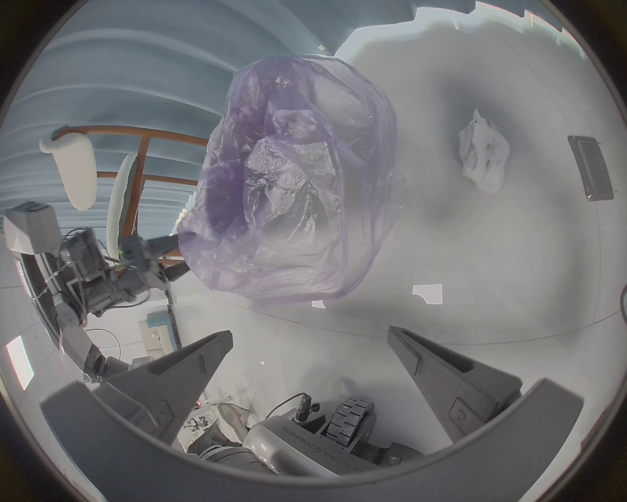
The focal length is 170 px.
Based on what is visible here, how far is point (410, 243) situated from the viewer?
0.840ft

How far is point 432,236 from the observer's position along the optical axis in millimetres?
235

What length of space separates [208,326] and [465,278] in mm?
1306

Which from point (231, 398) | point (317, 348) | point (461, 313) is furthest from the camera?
point (231, 398)

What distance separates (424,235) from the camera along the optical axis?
0.243m

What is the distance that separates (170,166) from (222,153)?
85.2 cm

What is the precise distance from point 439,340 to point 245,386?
35.22 inches

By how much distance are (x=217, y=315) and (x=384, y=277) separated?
36.46 inches

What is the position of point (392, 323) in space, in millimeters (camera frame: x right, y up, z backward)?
(141, -129, -270)

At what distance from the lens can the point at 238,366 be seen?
702mm

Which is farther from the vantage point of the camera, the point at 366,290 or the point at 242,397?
the point at 242,397

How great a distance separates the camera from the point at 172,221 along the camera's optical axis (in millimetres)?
1474

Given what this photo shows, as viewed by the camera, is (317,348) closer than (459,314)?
No

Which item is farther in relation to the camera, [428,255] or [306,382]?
[306,382]

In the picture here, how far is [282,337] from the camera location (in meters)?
0.467

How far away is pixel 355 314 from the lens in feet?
1.046

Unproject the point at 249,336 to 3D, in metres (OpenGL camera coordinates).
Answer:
(-0.247, -0.333, -0.600)

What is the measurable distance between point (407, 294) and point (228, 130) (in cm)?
37.4

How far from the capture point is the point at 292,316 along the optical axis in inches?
17.30

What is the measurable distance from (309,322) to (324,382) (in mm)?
171

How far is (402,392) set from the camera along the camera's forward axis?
0.798ft

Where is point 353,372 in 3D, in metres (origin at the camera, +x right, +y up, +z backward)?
(0.091, -0.267, -0.318)

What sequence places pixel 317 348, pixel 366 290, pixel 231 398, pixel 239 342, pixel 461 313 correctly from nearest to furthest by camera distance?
pixel 461 313 < pixel 366 290 < pixel 317 348 < pixel 239 342 < pixel 231 398
